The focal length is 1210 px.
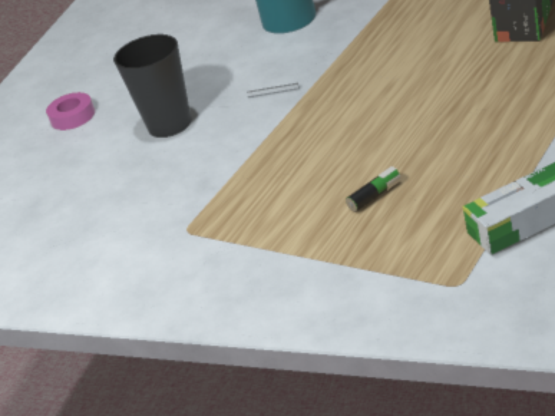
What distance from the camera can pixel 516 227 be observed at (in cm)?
117.1

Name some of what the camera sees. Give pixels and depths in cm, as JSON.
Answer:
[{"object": "battery", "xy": [373, 188], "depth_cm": 127.9}, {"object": "cup", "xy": [155, 83], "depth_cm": 143.1}]

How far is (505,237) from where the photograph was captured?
117.1 centimetres

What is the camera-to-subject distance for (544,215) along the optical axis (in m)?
1.179

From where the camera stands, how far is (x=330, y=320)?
1.154 meters

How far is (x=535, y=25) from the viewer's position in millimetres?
1456

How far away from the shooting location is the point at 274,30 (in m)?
1.635

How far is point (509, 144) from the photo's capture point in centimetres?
131.4

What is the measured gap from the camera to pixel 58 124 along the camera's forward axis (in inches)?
61.12
